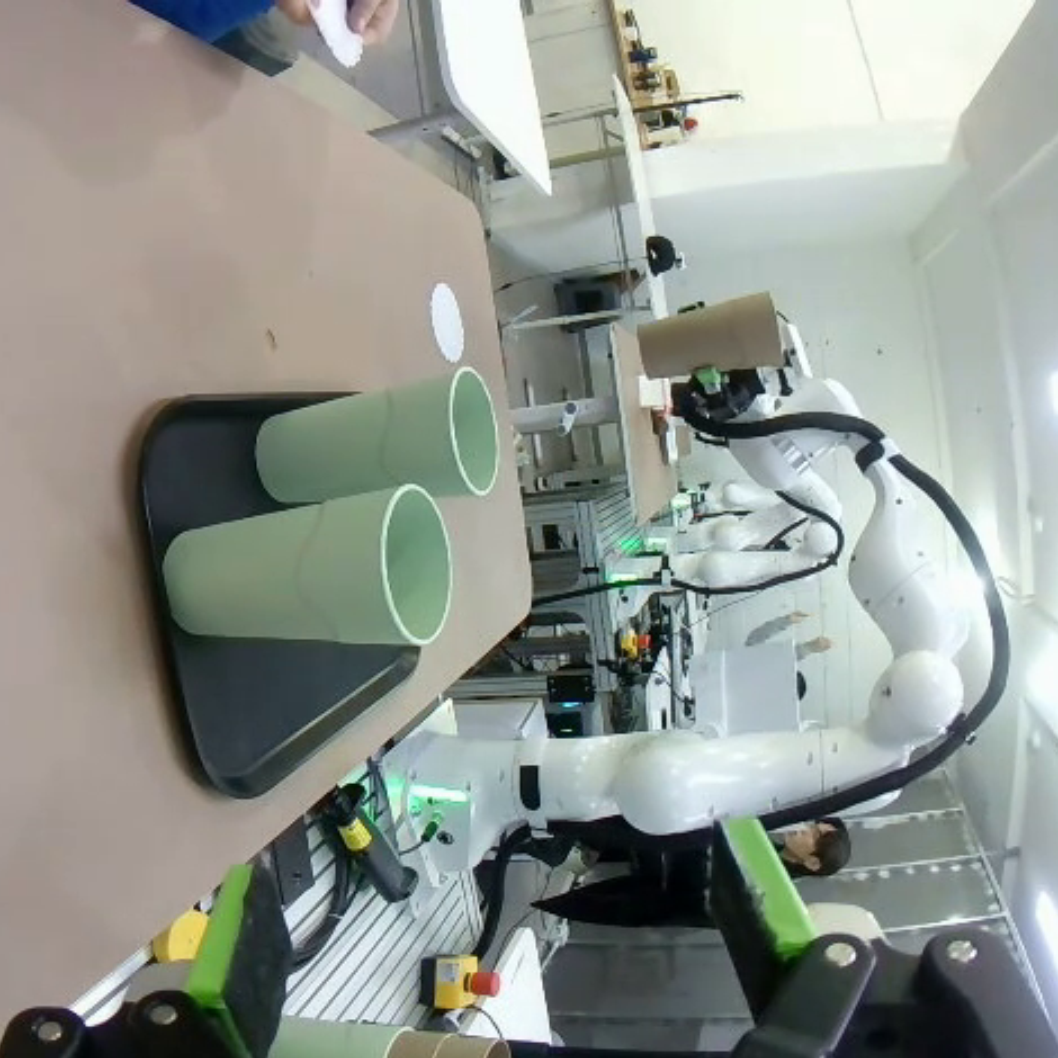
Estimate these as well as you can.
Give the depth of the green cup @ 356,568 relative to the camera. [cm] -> The green cup @ 356,568 sits about 41.1 cm away.
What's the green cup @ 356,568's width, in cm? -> 7.2 cm
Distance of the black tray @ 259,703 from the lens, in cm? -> The camera is 55.9 cm from the black tray @ 259,703.
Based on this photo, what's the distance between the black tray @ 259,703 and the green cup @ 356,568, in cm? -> Close to 20.2 cm.
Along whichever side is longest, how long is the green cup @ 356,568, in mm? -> Looks like 169 mm.
